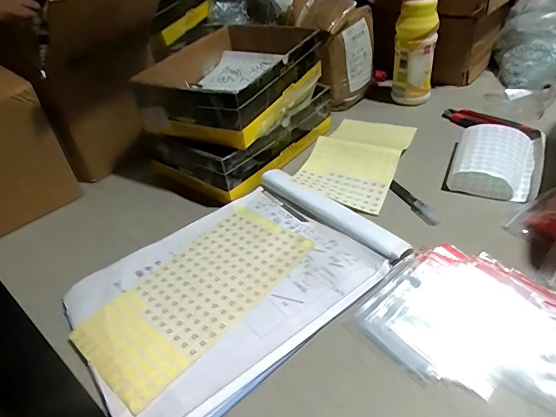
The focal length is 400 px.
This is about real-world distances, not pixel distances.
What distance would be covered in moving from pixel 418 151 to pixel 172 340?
42.4cm

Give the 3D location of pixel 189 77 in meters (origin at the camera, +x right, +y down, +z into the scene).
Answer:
(-0.135, -0.201, 0.615)

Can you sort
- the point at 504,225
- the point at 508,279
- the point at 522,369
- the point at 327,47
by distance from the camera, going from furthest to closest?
the point at 327,47 > the point at 504,225 > the point at 508,279 > the point at 522,369

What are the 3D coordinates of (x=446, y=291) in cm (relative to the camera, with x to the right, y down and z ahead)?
(16.2, 8.0, 38.6)

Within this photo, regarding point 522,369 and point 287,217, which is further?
point 287,217

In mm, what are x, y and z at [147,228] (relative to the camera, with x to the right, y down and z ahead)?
(-160, 25, 492)

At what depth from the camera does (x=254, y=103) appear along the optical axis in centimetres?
49.4

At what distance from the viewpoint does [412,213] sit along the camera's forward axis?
493mm

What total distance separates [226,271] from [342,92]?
41.3 cm

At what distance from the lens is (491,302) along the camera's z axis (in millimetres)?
372

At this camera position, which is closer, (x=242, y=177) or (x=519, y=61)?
(x=242, y=177)

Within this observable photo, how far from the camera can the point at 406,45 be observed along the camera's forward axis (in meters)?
0.640

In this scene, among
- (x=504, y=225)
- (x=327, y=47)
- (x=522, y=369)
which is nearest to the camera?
(x=522, y=369)

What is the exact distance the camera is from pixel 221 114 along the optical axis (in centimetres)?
46.4

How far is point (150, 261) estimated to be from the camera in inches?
18.08

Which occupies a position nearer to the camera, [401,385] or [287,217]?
[401,385]

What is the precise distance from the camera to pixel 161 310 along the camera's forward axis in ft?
1.330

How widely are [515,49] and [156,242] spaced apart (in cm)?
68.8

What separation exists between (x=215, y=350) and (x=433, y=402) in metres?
0.189

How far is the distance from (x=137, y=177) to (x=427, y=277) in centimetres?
45.4

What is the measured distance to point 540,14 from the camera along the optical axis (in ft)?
2.283

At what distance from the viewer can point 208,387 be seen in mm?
335

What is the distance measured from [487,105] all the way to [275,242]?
0.482 metres
